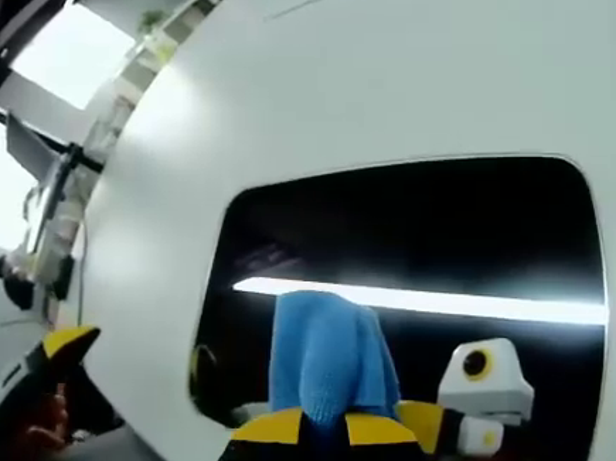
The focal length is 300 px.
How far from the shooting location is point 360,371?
0.11m

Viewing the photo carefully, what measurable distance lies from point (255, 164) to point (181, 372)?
0.17 m

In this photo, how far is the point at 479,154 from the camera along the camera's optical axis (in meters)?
0.14

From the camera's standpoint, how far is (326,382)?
10.2 centimetres

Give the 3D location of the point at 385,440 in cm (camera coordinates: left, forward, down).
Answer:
(-2.5, 7.5, 6.6)

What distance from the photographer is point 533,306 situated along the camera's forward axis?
9.5cm

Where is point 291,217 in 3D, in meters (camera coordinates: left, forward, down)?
(0.010, 0.184, -0.008)

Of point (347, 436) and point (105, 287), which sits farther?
point (105, 287)

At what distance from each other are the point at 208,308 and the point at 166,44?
433.6 cm

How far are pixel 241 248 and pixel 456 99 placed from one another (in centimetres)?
17.3

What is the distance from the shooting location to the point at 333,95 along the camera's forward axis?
22.1 cm

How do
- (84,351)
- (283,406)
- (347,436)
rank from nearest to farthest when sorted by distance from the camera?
1. (347,436)
2. (283,406)
3. (84,351)

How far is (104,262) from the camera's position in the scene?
14.17 inches

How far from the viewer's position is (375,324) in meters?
0.12

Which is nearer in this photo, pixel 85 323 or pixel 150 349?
pixel 150 349

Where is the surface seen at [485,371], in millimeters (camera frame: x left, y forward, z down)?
(-73, 96, 54)

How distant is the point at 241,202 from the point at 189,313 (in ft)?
0.30

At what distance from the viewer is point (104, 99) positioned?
11.636 ft

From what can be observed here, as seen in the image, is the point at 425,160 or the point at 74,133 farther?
the point at 74,133

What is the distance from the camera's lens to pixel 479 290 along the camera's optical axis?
0.11 metres

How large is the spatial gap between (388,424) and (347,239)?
9.5cm

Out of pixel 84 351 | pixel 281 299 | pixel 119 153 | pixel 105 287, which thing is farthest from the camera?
pixel 119 153

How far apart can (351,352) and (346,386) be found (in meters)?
0.01
